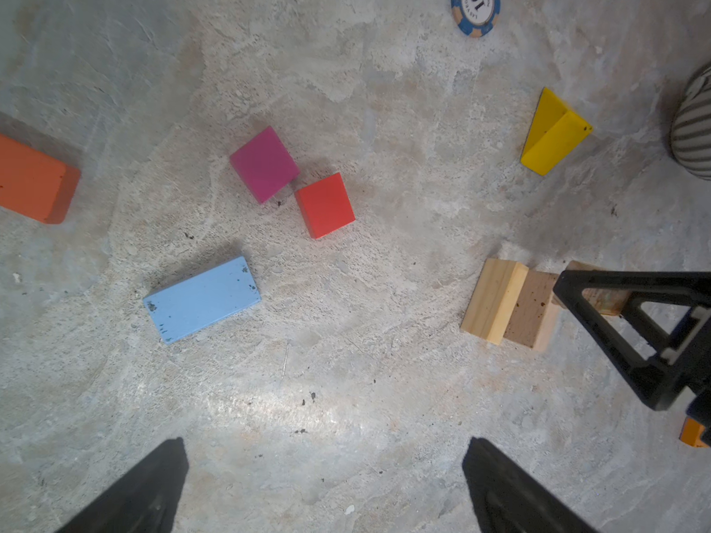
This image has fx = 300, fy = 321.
Question: Drawing a vertical line through the blue block located at (213, 295), how many of the red block located at (324, 200) and the blue block located at (213, 295) lie strictly to its right in the picture: none or one?
Answer: one

Question: If arms enter from the left and right edges of the photo and the nearer arm always does the grasp, should the right arm take the blue block located at (213, 295)?
Answer: no

Question: Reading the image line by line, starting at the top like a page of text, which of the red block located at (324, 200) or the blue block located at (213, 295) comes earlier?
Answer: the red block

